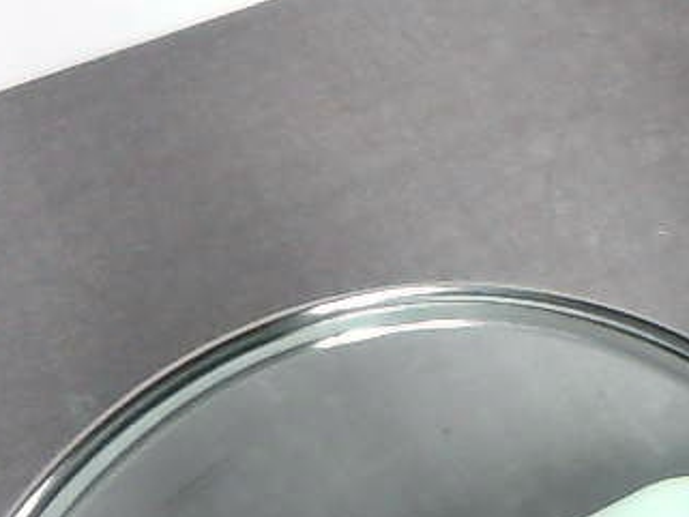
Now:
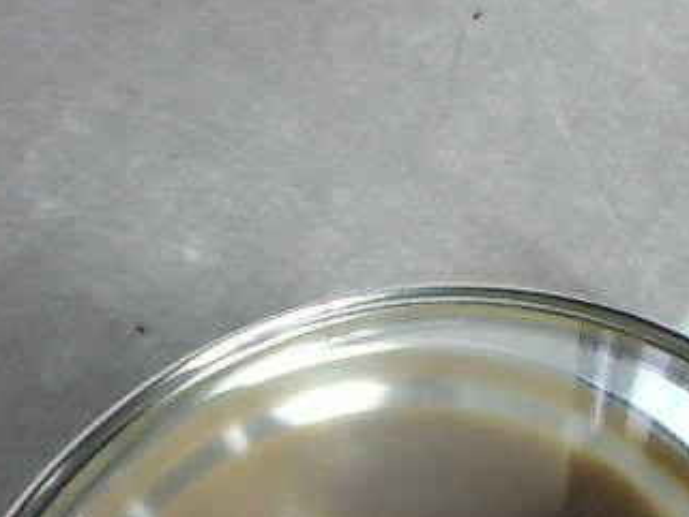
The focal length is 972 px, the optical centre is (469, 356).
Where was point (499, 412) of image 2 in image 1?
out of view
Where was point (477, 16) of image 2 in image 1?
out of view
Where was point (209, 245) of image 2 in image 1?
out of view
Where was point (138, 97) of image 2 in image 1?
out of view
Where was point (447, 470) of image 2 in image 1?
out of view
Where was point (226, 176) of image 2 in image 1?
out of view
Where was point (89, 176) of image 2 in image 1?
out of view
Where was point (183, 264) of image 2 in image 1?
out of view
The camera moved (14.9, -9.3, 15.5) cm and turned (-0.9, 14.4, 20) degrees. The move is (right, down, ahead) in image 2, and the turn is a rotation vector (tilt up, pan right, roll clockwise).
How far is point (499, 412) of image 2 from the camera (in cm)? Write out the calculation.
In image 1: out of view, so can't triangulate
Estimated depth ≈ 16.7 cm
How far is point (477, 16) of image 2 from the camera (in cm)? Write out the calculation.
In image 1: out of view, so can't triangulate
Estimated depth ≈ 47.2 cm
